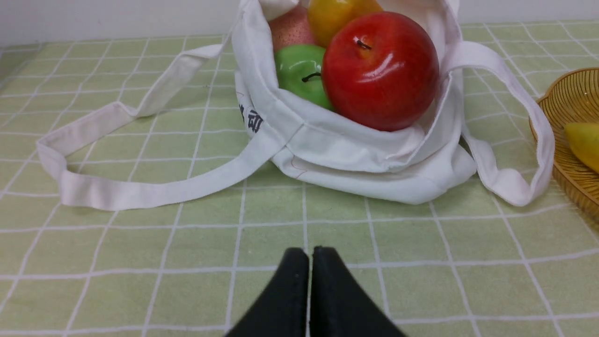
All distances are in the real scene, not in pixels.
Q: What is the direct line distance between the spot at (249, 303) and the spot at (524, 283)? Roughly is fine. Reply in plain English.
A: From the spot at (249, 303) to the spot at (524, 283) it is 0.17 meters.
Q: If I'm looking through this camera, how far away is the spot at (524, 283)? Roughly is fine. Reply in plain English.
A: The depth of the spot at (524, 283) is 0.27 meters.
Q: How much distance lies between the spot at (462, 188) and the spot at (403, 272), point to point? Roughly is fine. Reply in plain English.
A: In the real scene, the spot at (462, 188) and the spot at (403, 272) are separated by 0.09 meters, point to point.
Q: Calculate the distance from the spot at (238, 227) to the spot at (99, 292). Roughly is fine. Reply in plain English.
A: A straight line from the spot at (238, 227) to the spot at (99, 292) would be 0.10 meters long.
